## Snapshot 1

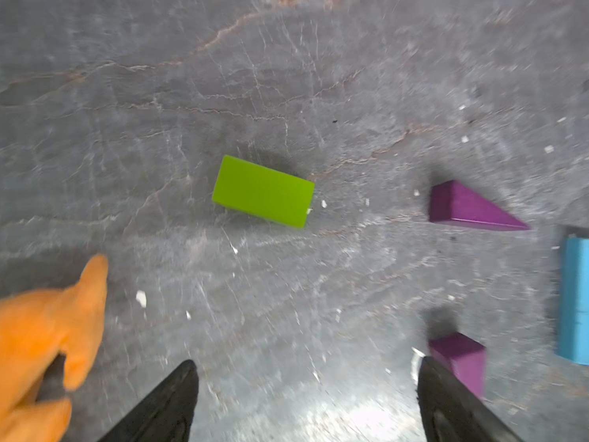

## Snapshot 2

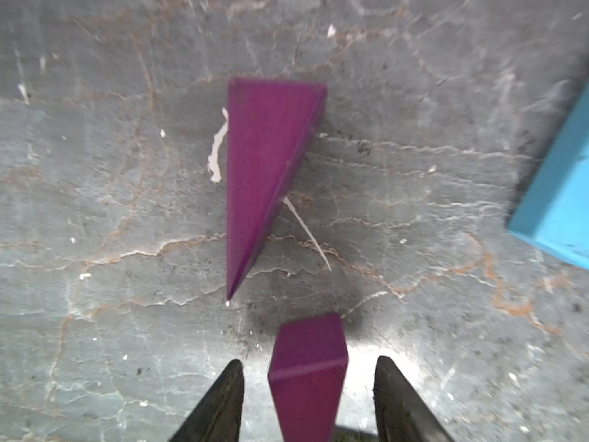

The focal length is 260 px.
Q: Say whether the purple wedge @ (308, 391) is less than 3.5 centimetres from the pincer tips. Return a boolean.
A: true
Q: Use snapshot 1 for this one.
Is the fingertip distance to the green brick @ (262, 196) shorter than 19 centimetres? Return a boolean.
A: true
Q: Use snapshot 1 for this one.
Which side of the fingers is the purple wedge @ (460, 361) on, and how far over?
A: 9.6 centimetres to the right to line up with the purple wedge @ (460, 361).
